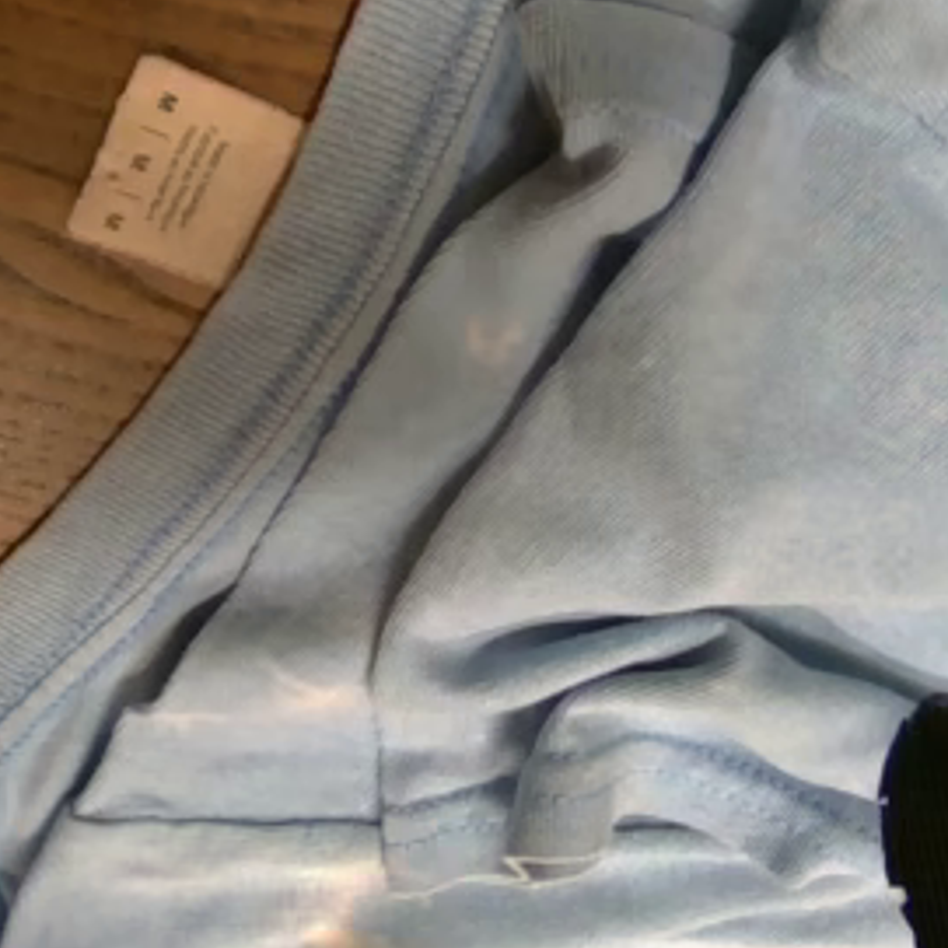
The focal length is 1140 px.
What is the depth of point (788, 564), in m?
0.161
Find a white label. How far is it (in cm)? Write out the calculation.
Location: (194, 155)
Opposite edges: (146, 262), (224, 86)
Apparent size = √((224 - 146)² + (262 - 86)²) = 193 px
Physical size ≈ 2.6 cm
Distance from the camera = focal length × physical size / apparent size = 1140 × 2.6 / 193 = 15.4 cm
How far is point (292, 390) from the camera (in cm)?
16.1
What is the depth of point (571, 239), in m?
0.142
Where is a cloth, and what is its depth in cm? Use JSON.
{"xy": [830, 351], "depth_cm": 14.5}
